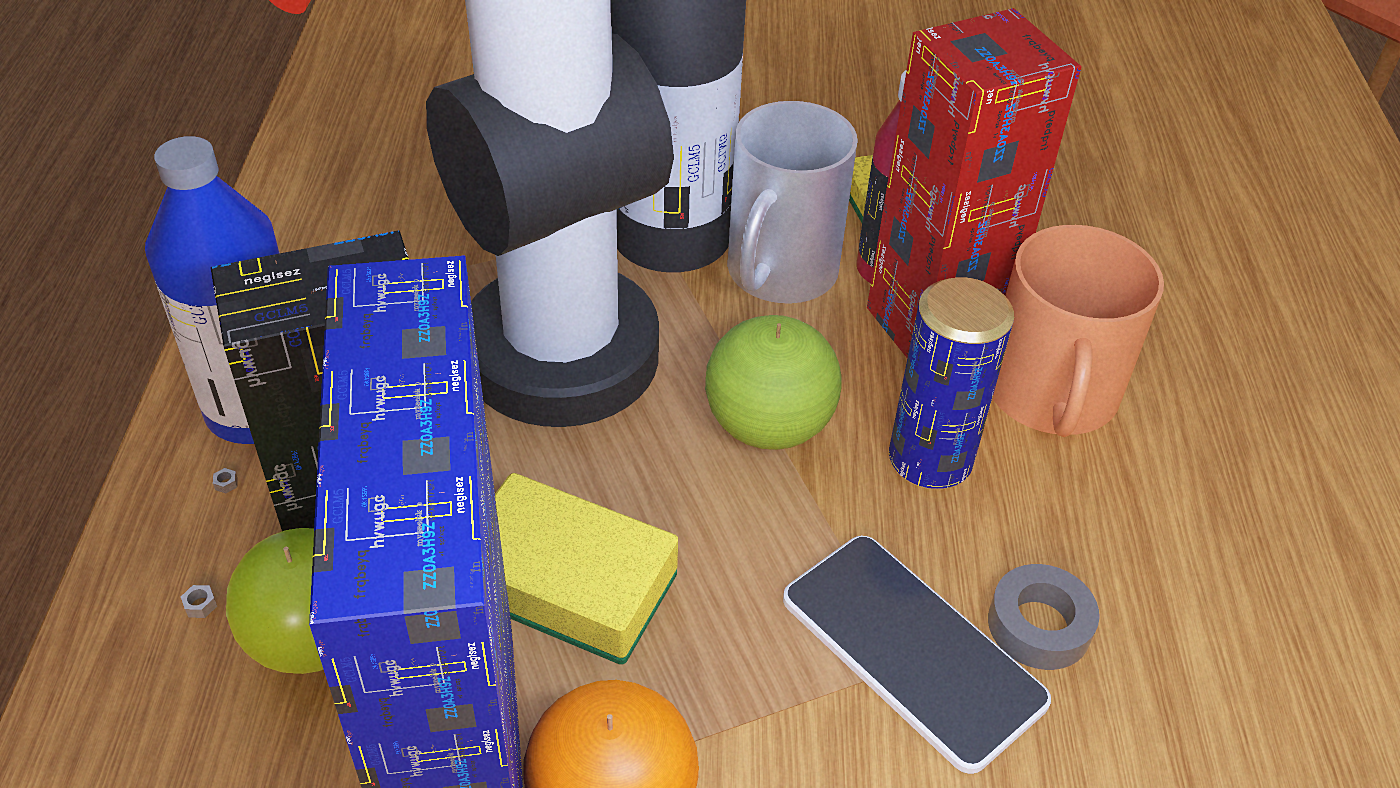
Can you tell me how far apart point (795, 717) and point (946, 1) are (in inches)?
29.88

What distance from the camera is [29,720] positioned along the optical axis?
0.698 metres

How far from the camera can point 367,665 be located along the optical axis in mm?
442

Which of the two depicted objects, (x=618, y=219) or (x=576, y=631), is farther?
(x=618, y=219)

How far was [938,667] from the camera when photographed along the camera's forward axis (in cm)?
72.7

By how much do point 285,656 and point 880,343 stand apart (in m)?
0.440

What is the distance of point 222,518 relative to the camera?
2.599ft

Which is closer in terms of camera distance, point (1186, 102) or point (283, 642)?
point (283, 642)

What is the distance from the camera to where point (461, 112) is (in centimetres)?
71.0

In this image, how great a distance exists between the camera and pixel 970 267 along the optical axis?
0.841 m

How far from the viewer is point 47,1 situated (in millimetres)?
2466

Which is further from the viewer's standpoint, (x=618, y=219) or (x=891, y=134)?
(x=618, y=219)

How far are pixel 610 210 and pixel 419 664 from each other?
388 millimetres

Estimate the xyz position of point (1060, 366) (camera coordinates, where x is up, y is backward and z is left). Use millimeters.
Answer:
(17, -819, -221)

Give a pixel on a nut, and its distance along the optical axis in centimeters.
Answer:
[223, 476], 81.0 centimeters

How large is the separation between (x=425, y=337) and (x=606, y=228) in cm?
29.0

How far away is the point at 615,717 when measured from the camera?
62.2 centimetres

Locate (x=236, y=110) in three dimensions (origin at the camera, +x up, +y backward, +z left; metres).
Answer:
(0.477, -2.251, 0.780)
